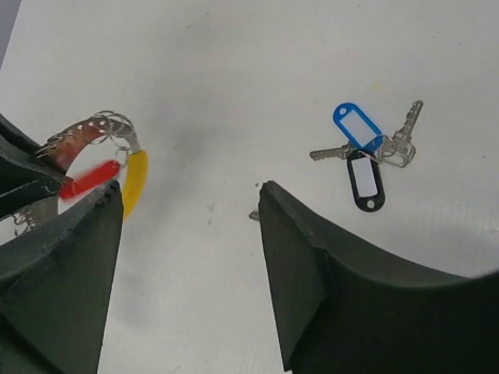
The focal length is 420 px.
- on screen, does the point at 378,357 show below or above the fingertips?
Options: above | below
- below
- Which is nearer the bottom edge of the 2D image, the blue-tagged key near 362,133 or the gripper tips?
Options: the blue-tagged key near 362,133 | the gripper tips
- the gripper tips
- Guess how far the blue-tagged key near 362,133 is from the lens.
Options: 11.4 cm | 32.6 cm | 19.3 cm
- 32.6 cm
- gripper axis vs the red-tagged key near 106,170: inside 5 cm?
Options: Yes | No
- No
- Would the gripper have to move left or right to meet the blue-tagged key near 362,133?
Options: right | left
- right
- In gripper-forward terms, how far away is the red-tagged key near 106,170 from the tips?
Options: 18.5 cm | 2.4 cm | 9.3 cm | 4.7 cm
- 9.3 cm
